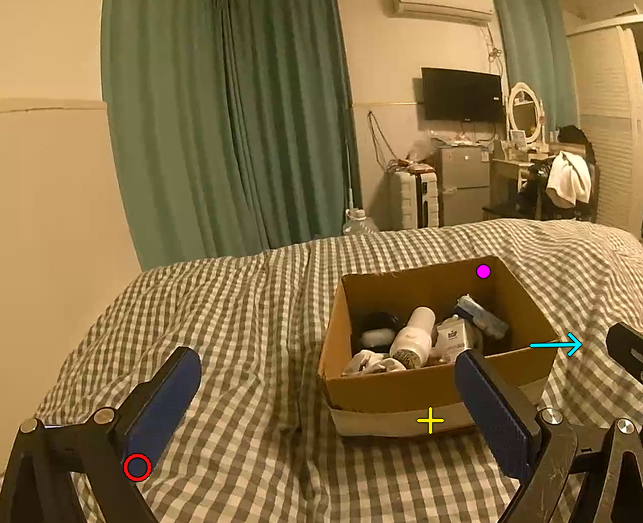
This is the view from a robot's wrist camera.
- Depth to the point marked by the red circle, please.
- Approx. 0.071 m.
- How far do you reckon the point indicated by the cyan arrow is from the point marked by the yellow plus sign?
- Approx. 0.234 m.
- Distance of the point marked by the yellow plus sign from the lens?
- Approx. 0.240 m.
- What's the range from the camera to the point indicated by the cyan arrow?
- Approx. 0.280 m.
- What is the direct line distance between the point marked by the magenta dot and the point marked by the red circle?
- Approx. 0.403 m.
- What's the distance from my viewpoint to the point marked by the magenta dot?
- Approx. 0.365 m.
